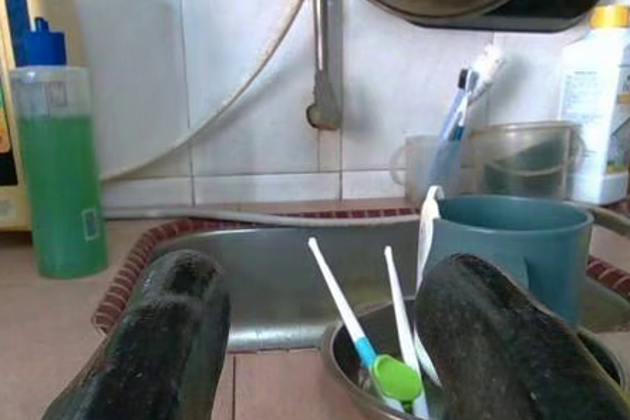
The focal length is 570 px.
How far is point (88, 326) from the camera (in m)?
0.39
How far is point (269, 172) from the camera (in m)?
0.73
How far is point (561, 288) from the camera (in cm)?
25.7
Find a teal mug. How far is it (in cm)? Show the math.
Position in the image: (536, 241)
Opposite edges: (433, 236), (585, 267)
Size in the image = √((585 − 433)² + (267 − 236)²) = 155 px
Actual size ≈ 7.0 cm
Distance from the camera = focal length × actual size ÷ size in the image = 570 × 7.0 ÷ 155 = 25.7 cm
